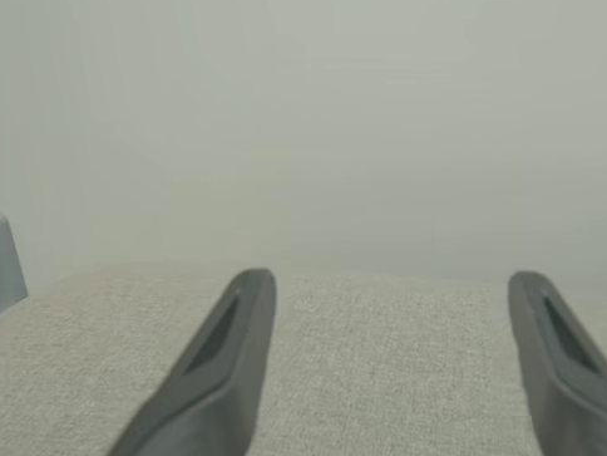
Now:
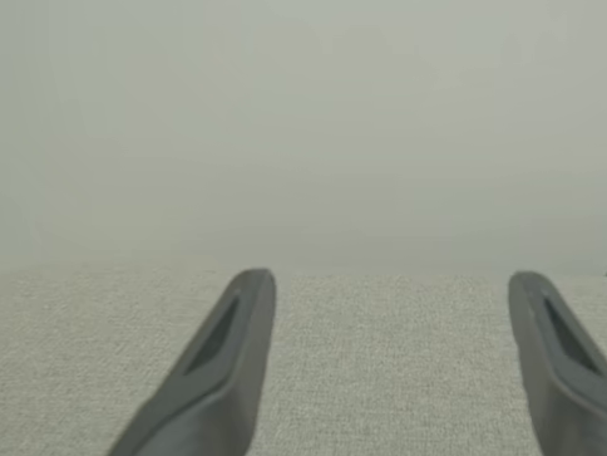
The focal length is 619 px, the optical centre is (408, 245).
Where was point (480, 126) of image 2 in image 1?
[583, 132]
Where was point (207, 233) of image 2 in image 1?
[291, 231]
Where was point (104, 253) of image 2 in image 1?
[189, 246]
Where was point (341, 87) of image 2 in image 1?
[437, 87]
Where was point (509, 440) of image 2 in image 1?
out of view
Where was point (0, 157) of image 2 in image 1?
[94, 147]
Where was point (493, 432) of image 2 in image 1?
out of view
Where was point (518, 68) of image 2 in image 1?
out of view
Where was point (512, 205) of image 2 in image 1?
out of view
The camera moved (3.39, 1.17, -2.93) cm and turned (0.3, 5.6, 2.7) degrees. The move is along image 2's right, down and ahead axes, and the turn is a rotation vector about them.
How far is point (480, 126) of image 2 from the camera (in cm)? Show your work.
Same point in image 1: (583, 132)
Lens distortion: small
Without the rotation = (583, 132) rotated by (-0.3, -5.6, -2.7) degrees = (514, 131)
Shift in x = 514 − 480 = 34 px
Pixels from centre = 514 − 408 = 106 px
Depth = (focal length × move right − pixels from centre × move ahead) / shift = (619 × 3.39 − 106 × (-2.93)) / 34 = (2098.41 − (-310.58)) / 34 = 2408.99 / 34 = 70.9 cm
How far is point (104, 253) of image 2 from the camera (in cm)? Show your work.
Same point in image 1: (189, 246)
Lens distortion: small
Without the rotation = (189, 246) rotated by (-0.3, -5.6, -2.7) degrees = (119, 262)
Shift in x = 119 − 104 = 15 px
Pixels from centre = 119 − 408 = -289 px
Depth = (focal length × move right − pixels from centre × move ahead) / shift = (619 × 3.39 − (-289) × (-2.93)) / 15 = (2098.41 − 846.77) / 15 = 1251.64 / 15 = 83.4 cm
